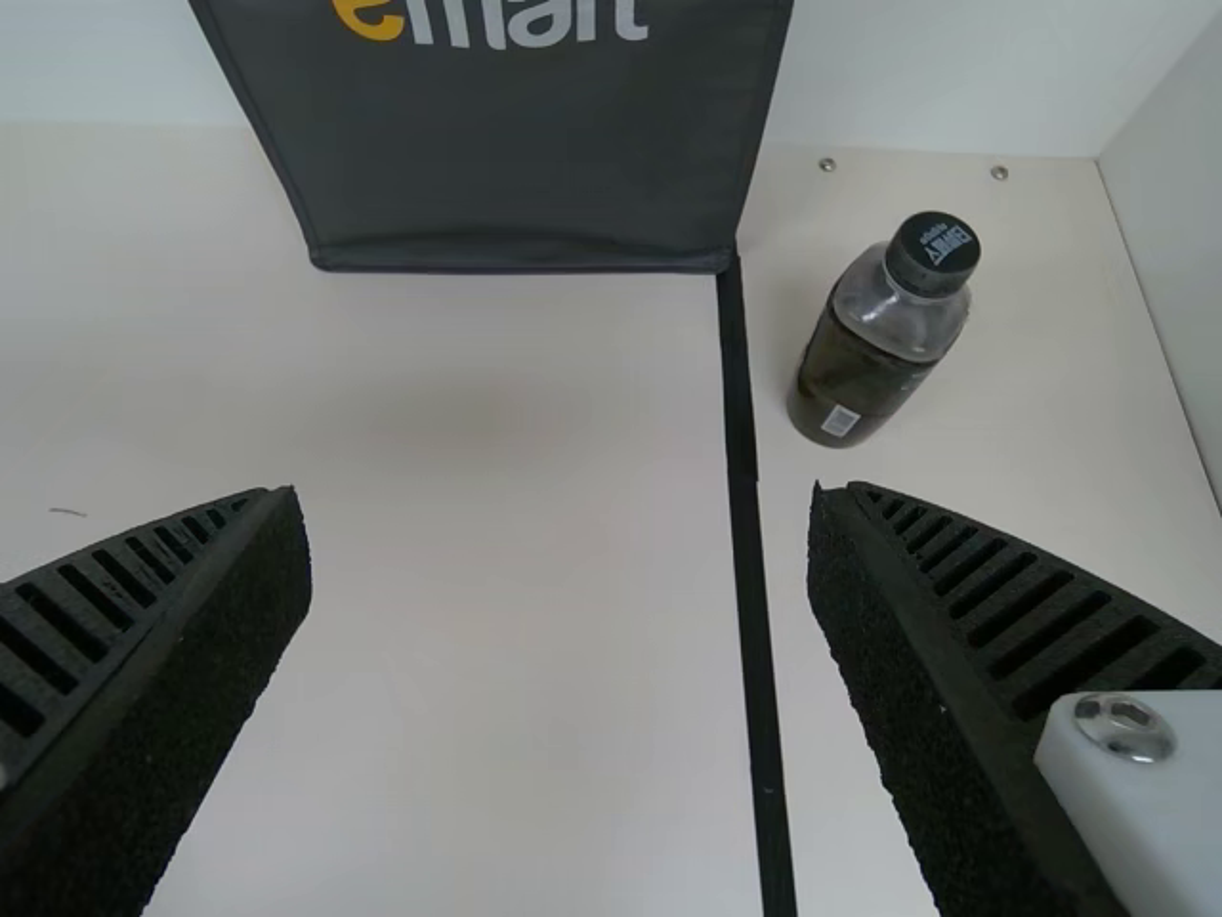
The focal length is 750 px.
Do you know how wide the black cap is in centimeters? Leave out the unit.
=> 3.9
